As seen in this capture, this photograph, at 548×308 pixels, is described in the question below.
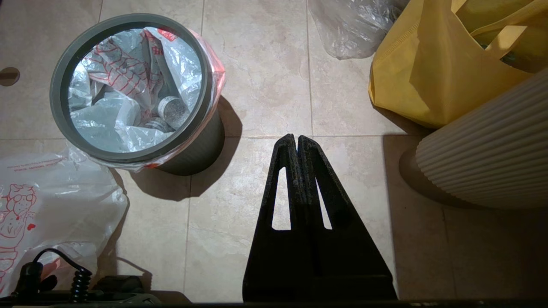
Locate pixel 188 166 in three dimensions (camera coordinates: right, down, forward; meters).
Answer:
(-0.193, 0.030, 0.613)

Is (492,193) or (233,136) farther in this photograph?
(233,136)

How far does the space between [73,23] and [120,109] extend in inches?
24.05

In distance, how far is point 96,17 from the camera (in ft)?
2.699

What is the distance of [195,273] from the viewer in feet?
2.062

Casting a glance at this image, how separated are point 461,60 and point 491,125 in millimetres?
122

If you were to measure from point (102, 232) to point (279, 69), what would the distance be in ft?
1.913

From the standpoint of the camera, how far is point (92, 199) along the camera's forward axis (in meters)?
0.606

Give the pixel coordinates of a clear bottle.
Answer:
[171,112]

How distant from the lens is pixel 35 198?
603 millimetres

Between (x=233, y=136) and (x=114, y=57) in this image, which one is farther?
(x=233, y=136)

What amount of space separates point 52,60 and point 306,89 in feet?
2.444

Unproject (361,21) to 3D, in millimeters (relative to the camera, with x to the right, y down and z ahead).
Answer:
(219, -336, 701)

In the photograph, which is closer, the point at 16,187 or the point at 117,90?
the point at 117,90

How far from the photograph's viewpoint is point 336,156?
69.8cm

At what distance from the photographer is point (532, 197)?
433mm

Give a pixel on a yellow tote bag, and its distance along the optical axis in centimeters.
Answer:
(432,64), 54.0 centimeters

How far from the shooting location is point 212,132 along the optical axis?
1.854 ft

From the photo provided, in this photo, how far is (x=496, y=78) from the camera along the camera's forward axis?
416 millimetres
